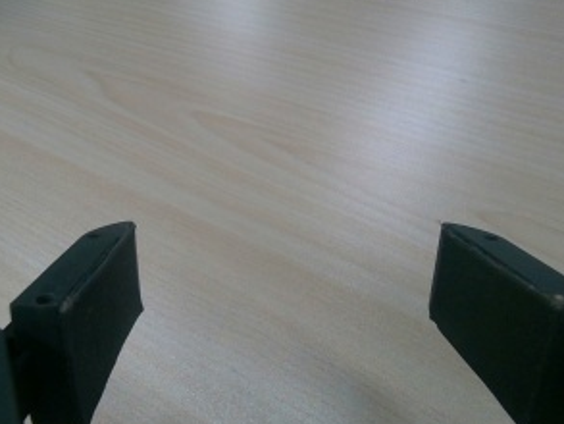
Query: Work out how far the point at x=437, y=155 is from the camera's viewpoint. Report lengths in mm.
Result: 207
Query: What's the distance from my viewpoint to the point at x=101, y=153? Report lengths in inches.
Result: 7.6
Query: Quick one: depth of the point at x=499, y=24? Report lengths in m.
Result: 0.335
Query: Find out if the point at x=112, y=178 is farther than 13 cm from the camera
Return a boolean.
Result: True
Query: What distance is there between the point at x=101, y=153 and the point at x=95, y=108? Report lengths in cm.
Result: 4.2
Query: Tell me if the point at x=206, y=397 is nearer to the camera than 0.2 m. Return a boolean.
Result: True
